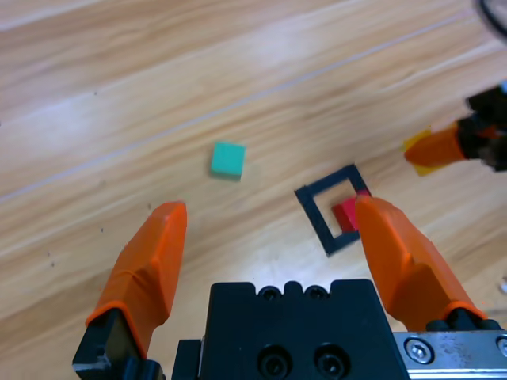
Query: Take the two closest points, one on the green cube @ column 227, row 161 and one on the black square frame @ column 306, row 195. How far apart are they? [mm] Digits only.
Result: 83
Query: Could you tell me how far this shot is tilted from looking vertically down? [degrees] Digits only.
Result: 14
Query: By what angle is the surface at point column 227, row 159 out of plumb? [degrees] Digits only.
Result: 89
